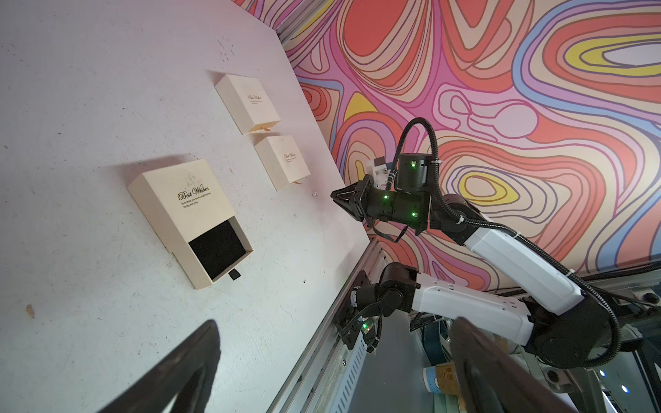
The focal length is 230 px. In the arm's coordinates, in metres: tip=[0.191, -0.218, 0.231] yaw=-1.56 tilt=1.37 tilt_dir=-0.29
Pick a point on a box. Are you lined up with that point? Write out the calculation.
Box: at (177, 194)
Going straight down, the gripper lands at: (111, 381)
Gap right in the picture ≈ -0.034 m, after correcting for the viewing angle (in raw pixels, the point is right of the landing spot)
Gap up in the picture ≈ 0.151 m
Picture right, in the arm's axes = (cos(yaw), sin(yaw)) = (cos(-1.56), sin(-1.56)) = (0.011, -1.000)
Picture up, in the arm's axes = (-sin(yaw), cos(yaw)) = (1.000, 0.011)
Move = gap right × picture right + gap up × picture up = -0.034 × (0.011, -1.000) + 0.151 × (1.000, 0.011) = (0.151, 0.036) m
New position = tip + move = (0.191, -0.218) + (0.151, 0.036) = (0.342, -0.182) m
Distance to move = √(0.151² + 0.036²) = 0.155 m
Lined up (within 0.02 m)? 0.155 ≥ 0.02, so no
